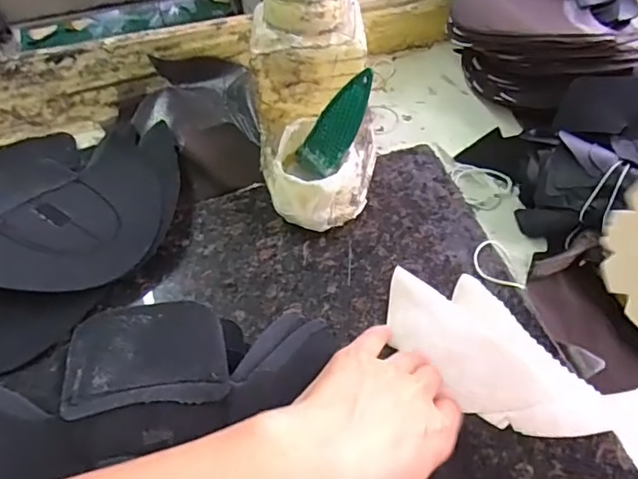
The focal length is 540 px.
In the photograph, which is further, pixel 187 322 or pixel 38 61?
pixel 38 61

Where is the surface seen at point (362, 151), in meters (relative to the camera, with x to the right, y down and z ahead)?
(0.039, -0.079, 0.478)

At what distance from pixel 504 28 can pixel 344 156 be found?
238 millimetres

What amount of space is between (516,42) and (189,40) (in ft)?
1.115

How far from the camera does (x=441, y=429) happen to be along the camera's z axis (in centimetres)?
28.3

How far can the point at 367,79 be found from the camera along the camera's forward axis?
0.396 metres

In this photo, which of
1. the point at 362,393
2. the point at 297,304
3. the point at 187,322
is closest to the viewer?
the point at 362,393

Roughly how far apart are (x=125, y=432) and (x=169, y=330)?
5.8 centimetres

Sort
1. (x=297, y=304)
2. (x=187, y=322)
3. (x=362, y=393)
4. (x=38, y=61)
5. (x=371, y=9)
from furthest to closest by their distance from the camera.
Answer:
(x=371, y=9)
(x=38, y=61)
(x=297, y=304)
(x=187, y=322)
(x=362, y=393)

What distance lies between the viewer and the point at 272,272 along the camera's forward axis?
0.458 m

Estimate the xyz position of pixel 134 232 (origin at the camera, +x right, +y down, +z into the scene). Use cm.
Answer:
(-15.3, -0.6, 46.2)

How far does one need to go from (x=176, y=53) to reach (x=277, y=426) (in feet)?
1.538

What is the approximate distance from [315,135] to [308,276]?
121 millimetres

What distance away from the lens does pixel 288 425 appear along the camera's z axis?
23.7 cm

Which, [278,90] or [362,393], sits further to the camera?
[278,90]

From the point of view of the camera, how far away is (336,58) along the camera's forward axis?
0.453 meters

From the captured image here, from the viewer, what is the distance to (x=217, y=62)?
61.6 cm

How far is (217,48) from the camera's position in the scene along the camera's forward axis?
59.7 centimetres

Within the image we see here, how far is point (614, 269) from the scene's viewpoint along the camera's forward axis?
32.5 cm

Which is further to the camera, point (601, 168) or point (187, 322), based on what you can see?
point (601, 168)

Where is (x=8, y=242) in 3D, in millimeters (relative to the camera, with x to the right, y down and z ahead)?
(-254, 2, 462)

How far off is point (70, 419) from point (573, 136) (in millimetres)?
438

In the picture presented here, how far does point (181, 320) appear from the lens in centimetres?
31.5
